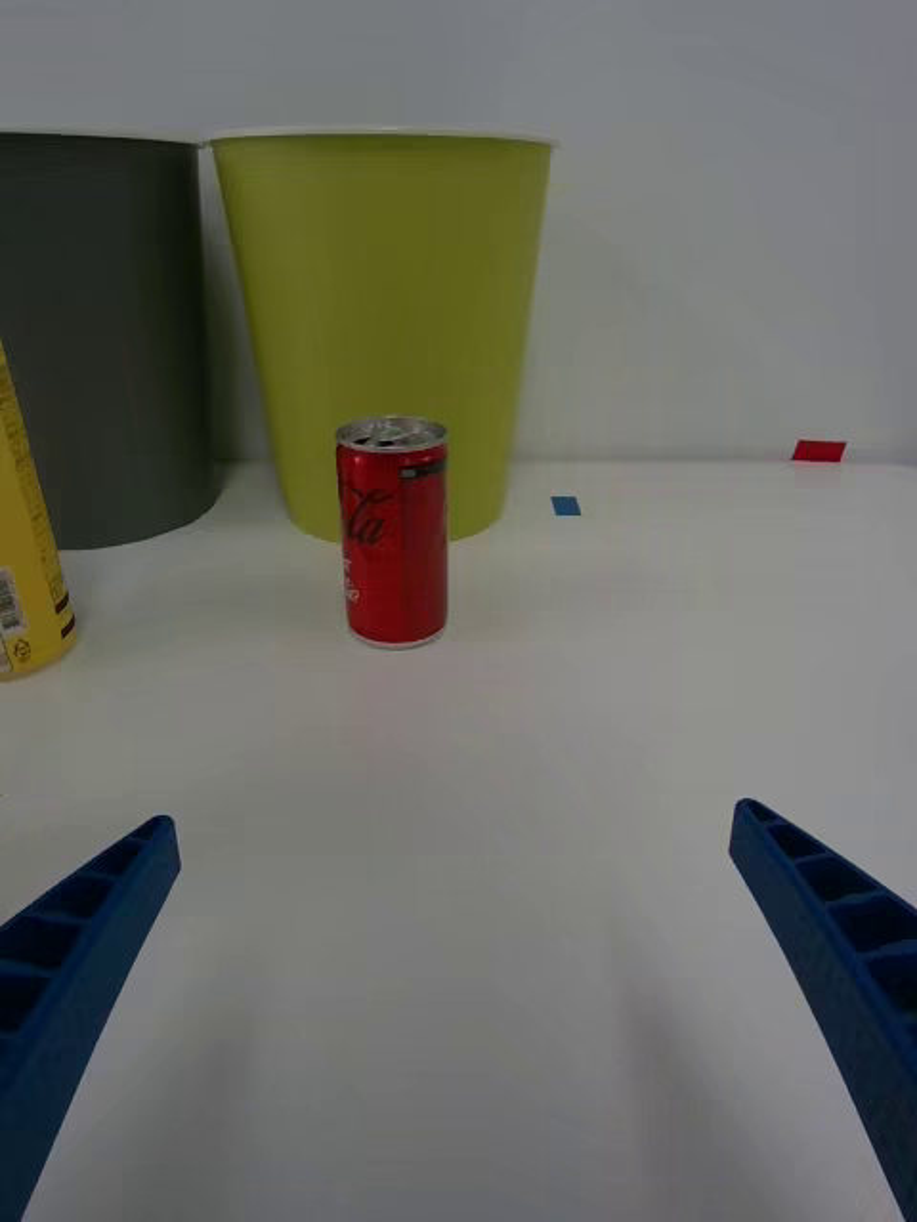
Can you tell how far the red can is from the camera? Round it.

0.33 m.

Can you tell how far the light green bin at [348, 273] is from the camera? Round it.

0.39 m.

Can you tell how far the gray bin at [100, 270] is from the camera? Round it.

0.40 m.

